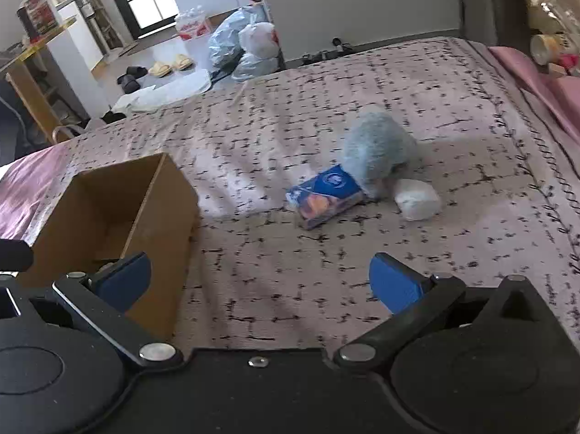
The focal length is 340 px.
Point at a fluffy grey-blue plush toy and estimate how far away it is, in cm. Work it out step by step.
Position in the image: (377, 144)
Edge pixels: (349, 131), (394, 167)
Size in the image = sqrt((394 - 349)^2 + (167 - 131)^2) = 58 px
True size: about 6.0 cm
Distance = focal length * true size / size in the image = 340 * 6.0 / 58 = 35.2 cm
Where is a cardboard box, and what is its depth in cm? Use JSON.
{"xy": [113, 212], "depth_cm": 44.5}
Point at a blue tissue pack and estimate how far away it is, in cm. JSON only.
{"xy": [329, 193], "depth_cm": 36.5}
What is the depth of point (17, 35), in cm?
137.9
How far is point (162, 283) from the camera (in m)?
0.30
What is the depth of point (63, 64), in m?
1.62
